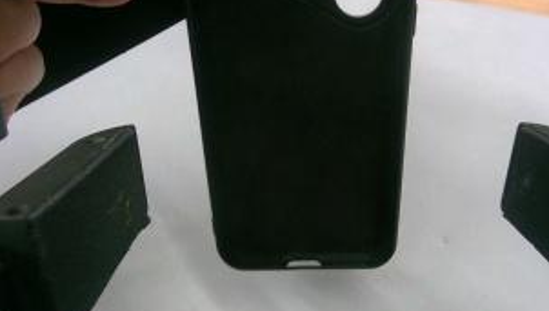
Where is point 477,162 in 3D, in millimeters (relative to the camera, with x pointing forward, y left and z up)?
(239, -126, -5)

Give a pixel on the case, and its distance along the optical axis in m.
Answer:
(302, 113), 0.150 m

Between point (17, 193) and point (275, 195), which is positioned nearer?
point (17, 193)

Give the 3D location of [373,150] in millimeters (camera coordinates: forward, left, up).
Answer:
(151, -38, 2)

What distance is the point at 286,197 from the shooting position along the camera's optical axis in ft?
0.528

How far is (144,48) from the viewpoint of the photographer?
0.462 meters

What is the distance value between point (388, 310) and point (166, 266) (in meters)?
0.131

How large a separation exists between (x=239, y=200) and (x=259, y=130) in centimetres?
3.1

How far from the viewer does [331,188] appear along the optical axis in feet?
0.516

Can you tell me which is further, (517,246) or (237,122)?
(517,246)

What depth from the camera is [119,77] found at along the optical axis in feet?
1.397

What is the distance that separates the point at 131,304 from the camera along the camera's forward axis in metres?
0.229

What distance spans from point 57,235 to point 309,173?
10.3 cm

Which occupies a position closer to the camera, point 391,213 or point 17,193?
point 17,193

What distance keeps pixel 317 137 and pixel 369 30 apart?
1.72 inches

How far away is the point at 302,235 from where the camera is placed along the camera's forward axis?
0.165 m

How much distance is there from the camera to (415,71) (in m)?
0.318

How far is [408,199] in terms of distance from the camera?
0.763 ft
